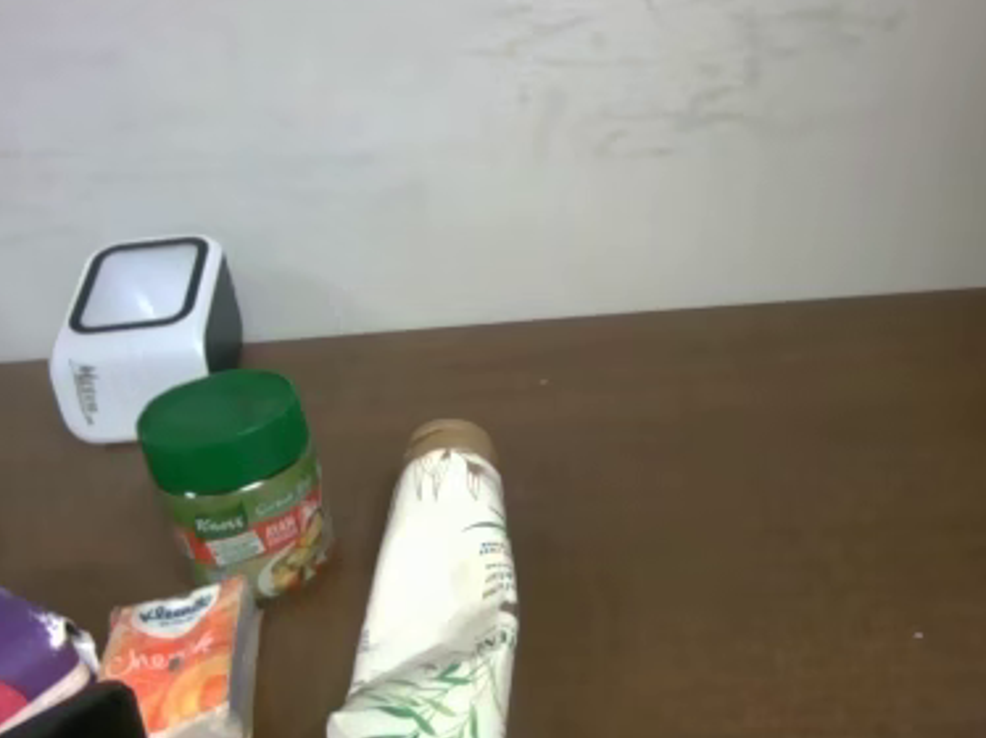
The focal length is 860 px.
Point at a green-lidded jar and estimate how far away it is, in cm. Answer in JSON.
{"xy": [225, 433], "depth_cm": 34.0}
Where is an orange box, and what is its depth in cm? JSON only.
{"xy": [185, 641], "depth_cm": 32.1}
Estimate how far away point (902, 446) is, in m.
0.451
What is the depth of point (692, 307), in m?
0.637
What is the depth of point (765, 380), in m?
0.527
